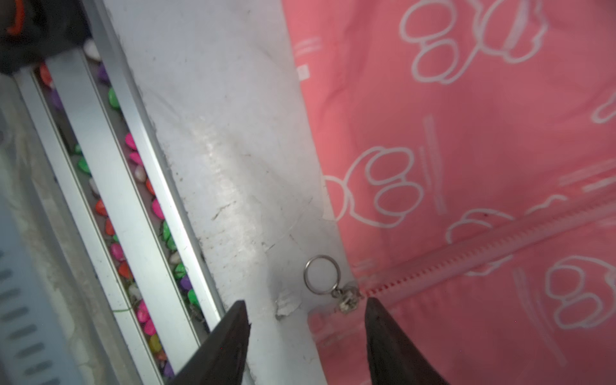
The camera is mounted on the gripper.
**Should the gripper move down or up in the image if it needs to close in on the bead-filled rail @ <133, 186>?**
Up.

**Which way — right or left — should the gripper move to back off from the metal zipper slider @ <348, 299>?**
Left.

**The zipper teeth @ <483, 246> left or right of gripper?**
Right.

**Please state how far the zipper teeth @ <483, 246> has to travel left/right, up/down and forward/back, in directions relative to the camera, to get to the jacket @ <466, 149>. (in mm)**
Left by 15 mm / up by 50 mm / back by 6 mm.

